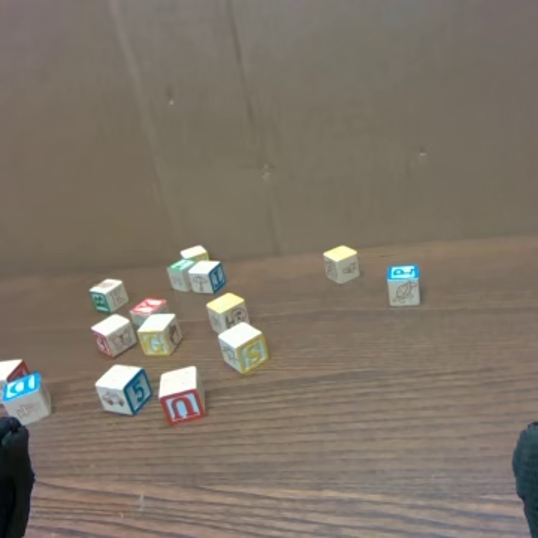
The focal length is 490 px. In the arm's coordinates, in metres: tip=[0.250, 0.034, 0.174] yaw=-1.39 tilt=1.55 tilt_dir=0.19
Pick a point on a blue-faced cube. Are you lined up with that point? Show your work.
Blue-faced cube: at (402, 274)
Going straight down, the gripper lands: below the image
Gap right in the image: about 0.086 m
Gap up in the image: about 0.358 m
Image right, in the arm's axes = (cos(yaw), sin(yaw)) = (cos(-1.39), sin(-1.39)) = (0.180, -0.984)
Image up, in the arm's axes = (-sin(yaw), cos(yaw)) = (0.984, 0.180)
Move = gap right * image right + gap up * image up = 0.086 * (0.180, -0.984) + 0.358 * (0.984, 0.180) = (0.368, -0.020) m
Target = tip + move = (0.250, 0.034) + (0.368, -0.020) = (0.618, 0.014) m
Length of the move = sqrt(0.368^2 + (-0.020)^2) = 0.369 m
Lined up (within 0.02 m)? 0.369 >= 0.02, so no
